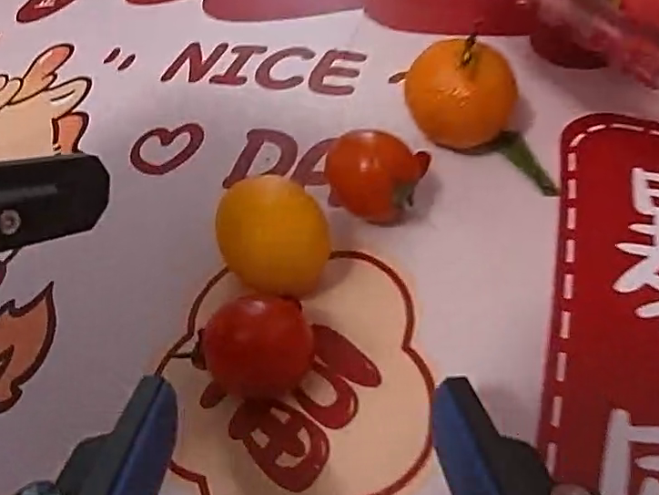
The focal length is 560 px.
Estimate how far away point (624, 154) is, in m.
0.18
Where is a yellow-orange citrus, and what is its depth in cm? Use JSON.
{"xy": [271, 236], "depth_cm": 15.1}
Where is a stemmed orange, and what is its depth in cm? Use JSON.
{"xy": [461, 93], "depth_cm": 16.9}
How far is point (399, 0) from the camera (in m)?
0.26
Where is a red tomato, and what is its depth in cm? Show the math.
Location: (257, 345)
Edges: (202, 346), (315, 346)
Size in the image = 315 - 202 = 113 px
True size ~ 2.8 cm
Distance = focal length * true size / size in the image = 560 * 2.8 / 113 = 13.9 cm
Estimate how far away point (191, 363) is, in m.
0.16
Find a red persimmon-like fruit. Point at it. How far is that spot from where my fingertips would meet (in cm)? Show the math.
Where the fingertips would meet: pixel (308, 396), depth ~ 12.9 cm
Red persimmon-like fruit: pixel (375, 174), depth ~ 16.3 cm
Forward = object depth - fingertip depth = 16.3 - 12.9 = 3.4 cm
Right of the fingertips ~ 2.0 cm
Down from the fingertips ~ -5.7 cm
Total distance = sqrt(forward**2 + right**2 + down**2) = sqrt(3.4**2 + 2.0**2 + (-5.7)**2) = 6.9 cm
